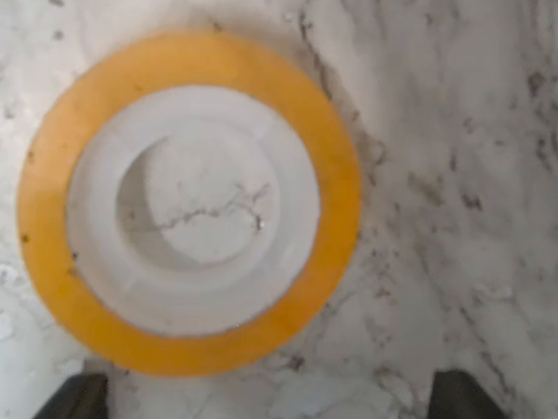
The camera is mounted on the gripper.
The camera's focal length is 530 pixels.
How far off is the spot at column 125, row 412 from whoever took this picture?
Close to 10.5 centimetres.
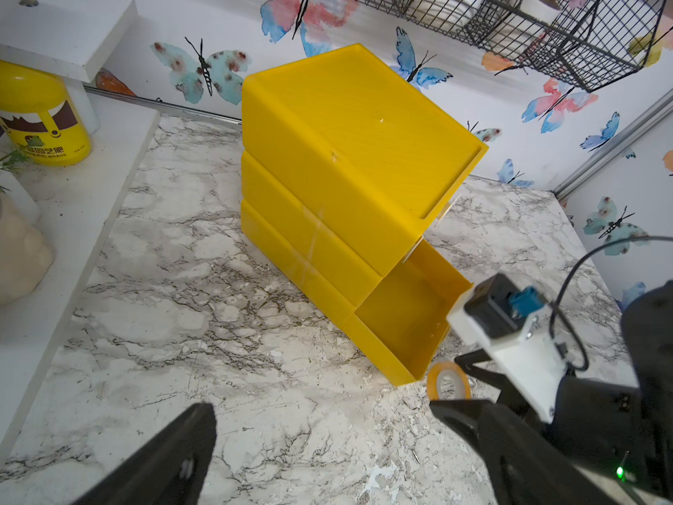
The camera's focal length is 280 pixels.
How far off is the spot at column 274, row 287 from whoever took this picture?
Close to 40.8 centimetres.
